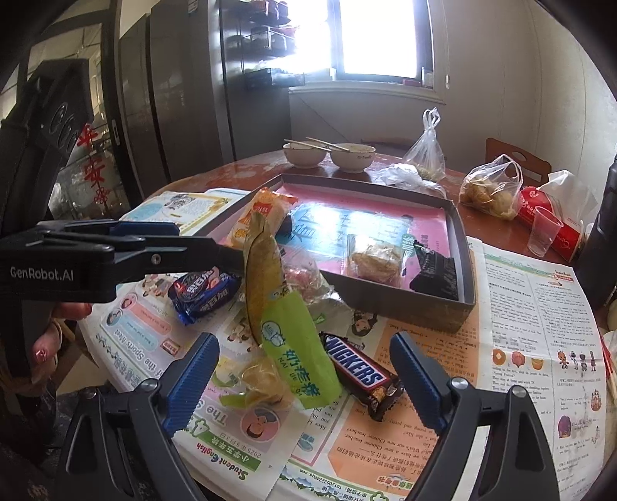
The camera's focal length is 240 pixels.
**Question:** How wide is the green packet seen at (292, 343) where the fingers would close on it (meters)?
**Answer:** 0.033 meters

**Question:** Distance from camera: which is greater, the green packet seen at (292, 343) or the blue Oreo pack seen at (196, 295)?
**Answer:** the blue Oreo pack

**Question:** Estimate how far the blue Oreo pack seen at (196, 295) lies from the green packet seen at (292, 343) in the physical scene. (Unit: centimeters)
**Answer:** 11.4 centimeters

